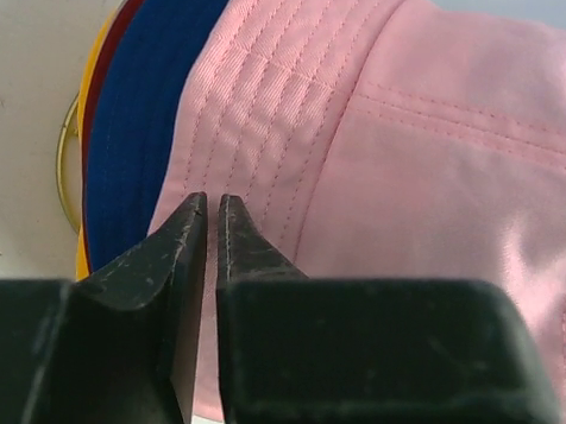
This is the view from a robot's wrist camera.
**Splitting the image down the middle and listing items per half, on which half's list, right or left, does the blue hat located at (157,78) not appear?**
right

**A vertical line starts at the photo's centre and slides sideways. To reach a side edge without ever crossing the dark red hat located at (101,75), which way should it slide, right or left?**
right

